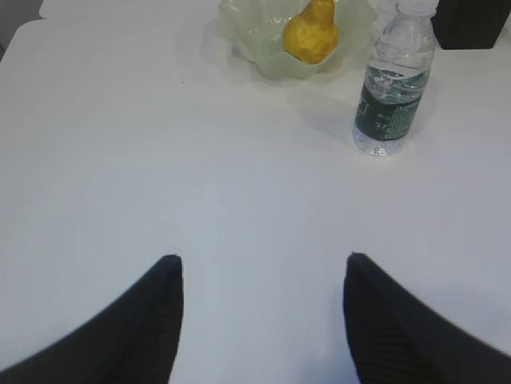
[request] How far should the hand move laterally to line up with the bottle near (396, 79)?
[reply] Looks like 123 mm right.
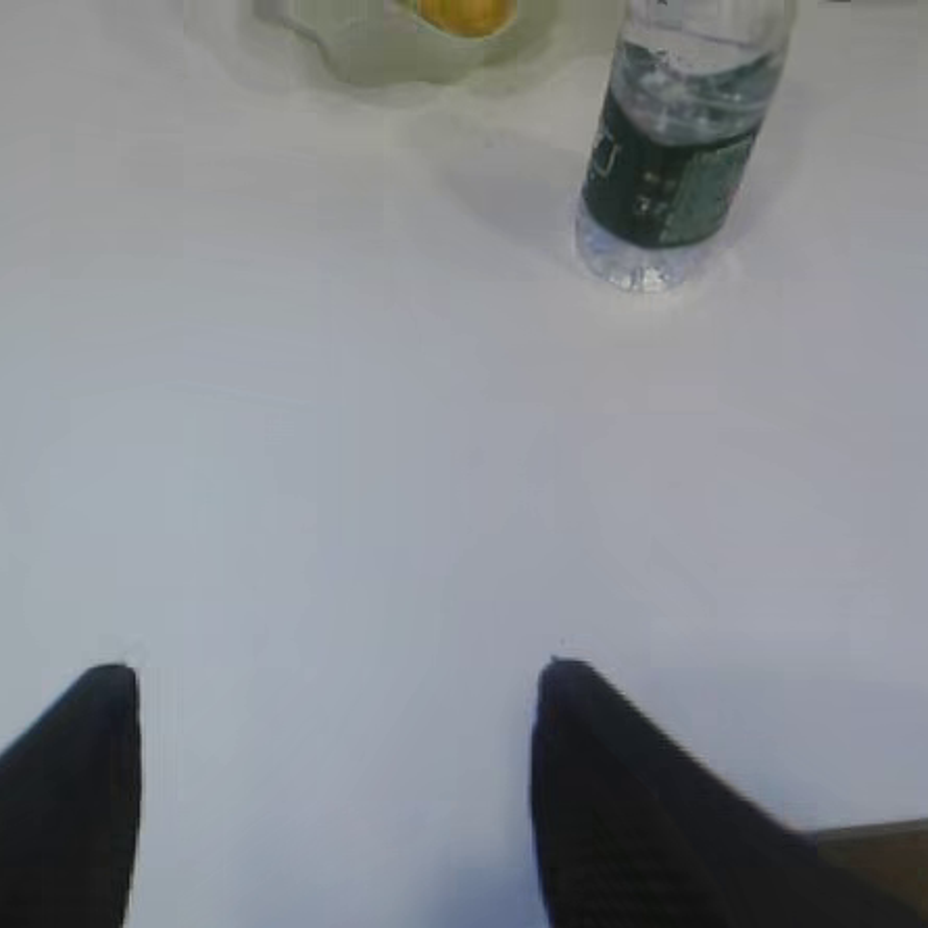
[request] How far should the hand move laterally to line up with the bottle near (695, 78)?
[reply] Looks like 123 mm right.
